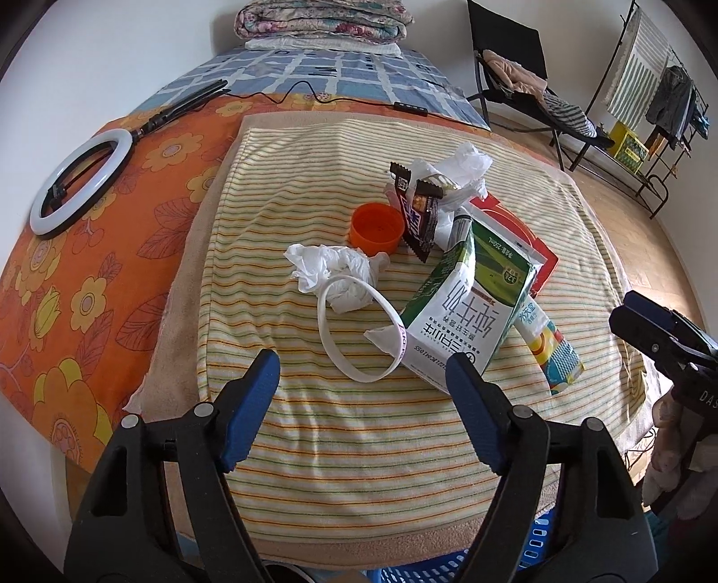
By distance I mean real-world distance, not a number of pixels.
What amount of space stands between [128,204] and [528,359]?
0.48 metres

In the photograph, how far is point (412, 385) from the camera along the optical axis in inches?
7.25

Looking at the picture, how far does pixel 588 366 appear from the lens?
0.21 metres

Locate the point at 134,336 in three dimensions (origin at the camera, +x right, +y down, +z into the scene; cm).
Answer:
(-19.4, 4.7, 17.7)

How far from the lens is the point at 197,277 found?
0.20 meters

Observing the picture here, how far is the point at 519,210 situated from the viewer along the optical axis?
31.7cm

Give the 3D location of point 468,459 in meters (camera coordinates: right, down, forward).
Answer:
(0.080, 0.130, 0.161)

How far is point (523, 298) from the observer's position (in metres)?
0.19

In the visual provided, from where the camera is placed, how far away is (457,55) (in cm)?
117.7

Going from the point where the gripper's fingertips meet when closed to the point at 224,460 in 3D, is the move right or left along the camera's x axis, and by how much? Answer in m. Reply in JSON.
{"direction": "left", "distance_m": 0.035}

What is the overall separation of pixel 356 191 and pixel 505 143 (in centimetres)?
43.9

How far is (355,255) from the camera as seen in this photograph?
19.6 cm

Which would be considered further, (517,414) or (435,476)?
(435,476)

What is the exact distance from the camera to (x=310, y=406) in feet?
0.55

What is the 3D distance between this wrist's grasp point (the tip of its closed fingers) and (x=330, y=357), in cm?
6.0

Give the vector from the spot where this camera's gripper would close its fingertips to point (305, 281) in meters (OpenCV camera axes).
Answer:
(-0.034, -0.035, 0.039)

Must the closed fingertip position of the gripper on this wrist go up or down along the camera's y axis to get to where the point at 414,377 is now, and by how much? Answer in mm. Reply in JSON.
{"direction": "down", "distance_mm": 33}

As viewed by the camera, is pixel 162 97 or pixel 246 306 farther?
pixel 162 97

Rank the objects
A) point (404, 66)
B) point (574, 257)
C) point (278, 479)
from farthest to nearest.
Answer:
point (404, 66)
point (574, 257)
point (278, 479)

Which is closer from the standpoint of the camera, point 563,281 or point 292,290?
point 292,290

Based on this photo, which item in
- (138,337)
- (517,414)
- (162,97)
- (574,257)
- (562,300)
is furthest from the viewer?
(162,97)

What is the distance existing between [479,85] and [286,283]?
1.38 metres

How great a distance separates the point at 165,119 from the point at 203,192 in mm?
267

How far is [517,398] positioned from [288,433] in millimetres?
181

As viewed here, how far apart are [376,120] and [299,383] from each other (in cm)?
37.2

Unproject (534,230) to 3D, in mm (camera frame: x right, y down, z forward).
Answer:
(226, -67, 302)

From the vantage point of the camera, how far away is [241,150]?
0.29m
